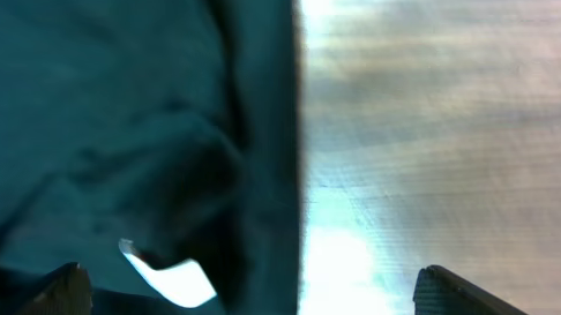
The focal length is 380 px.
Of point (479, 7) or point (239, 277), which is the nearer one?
point (479, 7)

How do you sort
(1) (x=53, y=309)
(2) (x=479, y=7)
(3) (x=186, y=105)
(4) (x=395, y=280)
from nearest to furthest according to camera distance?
(1) (x=53, y=309)
(2) (x=479, y=7)
(3) (x=186, y=105)
(4) (x=395, y=280)

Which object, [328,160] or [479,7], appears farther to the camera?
[328,160]

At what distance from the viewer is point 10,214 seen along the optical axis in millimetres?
223

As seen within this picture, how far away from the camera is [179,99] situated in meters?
0.183

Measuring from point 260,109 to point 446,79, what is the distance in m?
0.084

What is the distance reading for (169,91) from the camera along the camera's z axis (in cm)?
18.3

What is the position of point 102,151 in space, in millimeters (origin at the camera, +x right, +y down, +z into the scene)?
(-99, -3, 201)

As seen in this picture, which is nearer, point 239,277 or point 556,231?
point 556,231

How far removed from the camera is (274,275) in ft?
0.711

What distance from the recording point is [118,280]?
0.228 metres

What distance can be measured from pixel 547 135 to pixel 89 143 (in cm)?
22.5

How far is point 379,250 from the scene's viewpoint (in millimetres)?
205

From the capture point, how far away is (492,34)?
159mm

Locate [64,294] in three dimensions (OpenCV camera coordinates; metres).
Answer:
(-0.048, 0.030, 0.079)

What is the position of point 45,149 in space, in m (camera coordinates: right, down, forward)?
(-0.136, -0.005, 0.205)

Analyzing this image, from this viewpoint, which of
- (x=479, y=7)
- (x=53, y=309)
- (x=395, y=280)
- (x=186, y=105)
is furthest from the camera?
(x=395, y=280)

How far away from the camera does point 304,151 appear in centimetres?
19.0

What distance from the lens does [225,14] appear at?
0.552ft

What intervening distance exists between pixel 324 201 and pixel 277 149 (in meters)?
0.037

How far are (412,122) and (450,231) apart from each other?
0.061 meters

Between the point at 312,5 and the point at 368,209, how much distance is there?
0.104m

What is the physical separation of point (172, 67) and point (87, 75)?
0.049 m
